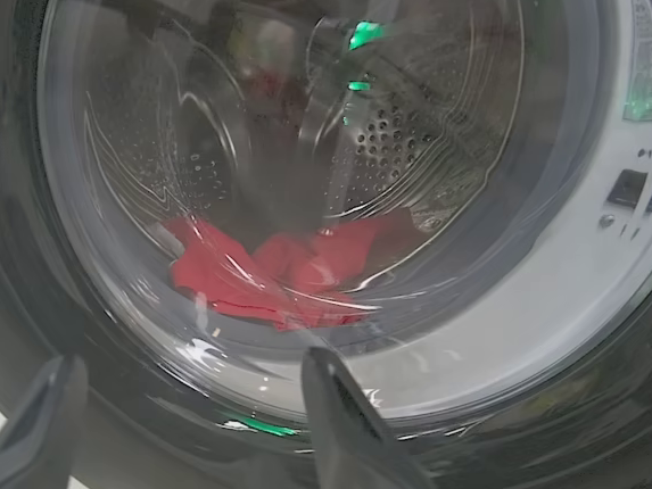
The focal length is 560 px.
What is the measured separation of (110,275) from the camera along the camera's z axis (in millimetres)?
314

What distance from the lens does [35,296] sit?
28.7cm

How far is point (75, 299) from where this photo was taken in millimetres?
299

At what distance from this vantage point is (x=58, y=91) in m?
0.267

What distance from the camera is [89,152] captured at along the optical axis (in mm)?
293

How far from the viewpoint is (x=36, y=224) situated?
0.913 ft

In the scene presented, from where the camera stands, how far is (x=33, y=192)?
27.3 cm

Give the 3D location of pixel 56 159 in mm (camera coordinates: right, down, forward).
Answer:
(-142, -46, 279)

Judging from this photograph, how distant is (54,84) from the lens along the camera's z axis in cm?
26.4

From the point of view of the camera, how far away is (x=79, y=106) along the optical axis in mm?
280
